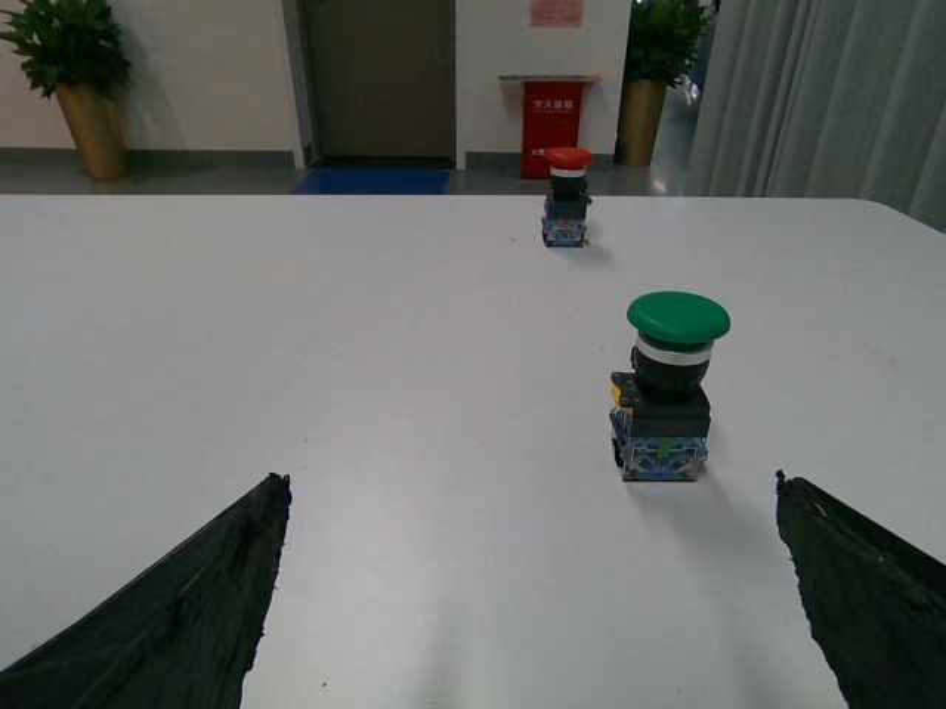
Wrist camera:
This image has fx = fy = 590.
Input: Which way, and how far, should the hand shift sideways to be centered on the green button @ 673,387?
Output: Right 6.8 centimetres.
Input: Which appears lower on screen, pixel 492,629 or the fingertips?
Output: Pixel 492,629.
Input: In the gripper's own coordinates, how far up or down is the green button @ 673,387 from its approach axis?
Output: Down 5.2 centimetres.
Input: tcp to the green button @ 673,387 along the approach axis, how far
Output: 11.4 centimetres.
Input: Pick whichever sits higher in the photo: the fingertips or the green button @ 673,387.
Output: The green button @ 673,387.
